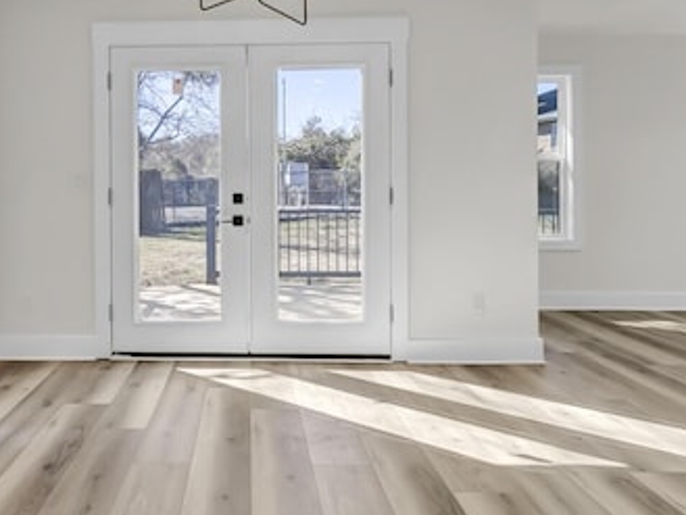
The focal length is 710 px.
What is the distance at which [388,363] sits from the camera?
4753 mm

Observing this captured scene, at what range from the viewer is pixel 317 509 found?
249 cm

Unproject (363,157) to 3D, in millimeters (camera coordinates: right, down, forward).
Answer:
(117, -657, 4735)

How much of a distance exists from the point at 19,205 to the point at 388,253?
247cm

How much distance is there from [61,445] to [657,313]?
580cm

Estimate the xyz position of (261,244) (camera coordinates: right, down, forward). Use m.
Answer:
(-0.55, -0.08, 4.70)

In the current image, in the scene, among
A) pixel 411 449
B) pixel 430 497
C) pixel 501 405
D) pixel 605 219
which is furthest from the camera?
pixel 605 219

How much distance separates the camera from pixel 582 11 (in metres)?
6.14

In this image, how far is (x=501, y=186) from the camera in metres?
4.83

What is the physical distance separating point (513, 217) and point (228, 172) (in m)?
1.87

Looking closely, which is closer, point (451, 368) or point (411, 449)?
point (411, 449)

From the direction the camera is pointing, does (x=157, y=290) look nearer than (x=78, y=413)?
No

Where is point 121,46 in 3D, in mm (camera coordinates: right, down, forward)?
(-1455, -1393, 4481)

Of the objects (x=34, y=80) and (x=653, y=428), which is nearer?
(x=653, y=428)

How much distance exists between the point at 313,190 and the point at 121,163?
128cm

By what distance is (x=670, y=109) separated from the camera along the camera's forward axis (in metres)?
7.24

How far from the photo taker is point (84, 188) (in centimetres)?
450

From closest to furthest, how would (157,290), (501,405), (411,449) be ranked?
(411,449) → (501,405) → (157,290)

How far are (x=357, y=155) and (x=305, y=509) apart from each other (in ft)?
9.01

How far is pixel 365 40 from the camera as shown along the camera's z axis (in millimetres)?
4674

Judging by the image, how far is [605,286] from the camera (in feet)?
23.8

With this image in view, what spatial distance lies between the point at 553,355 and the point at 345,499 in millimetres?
2938

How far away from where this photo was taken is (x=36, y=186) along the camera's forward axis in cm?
445
